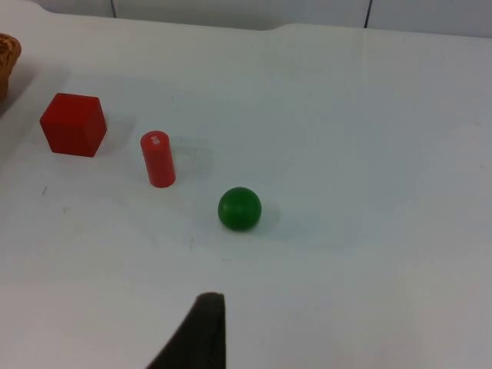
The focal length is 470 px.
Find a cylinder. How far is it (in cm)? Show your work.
Position in the image: (157, 159)
Endpoints: (144, 162), (173, 155)
Size in the image = √((173 − 144)² + (162 − 155)²) = 30 px
True size ≈ 3.0 cm
Distance from the camera = focal length × true size ÷ size in the image = 470 × 3.0 ÷ 30 = 47.0 cm
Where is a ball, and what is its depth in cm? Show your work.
Position in the image: (239, 208)
Endpoints: (217, 209), (261, 209)
Size in the image = 261 − 217 = 44 px
True size ≈ 4.3 cm
Distance from the camera = focal length × true size ÷ size in the image = 470 × 4.3 ÷ 44 = 45.9 cm
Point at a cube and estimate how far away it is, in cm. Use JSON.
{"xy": [73, 125], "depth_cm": 50.4}
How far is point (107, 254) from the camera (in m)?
0.45
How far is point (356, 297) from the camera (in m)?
0.43
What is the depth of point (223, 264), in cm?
44.7
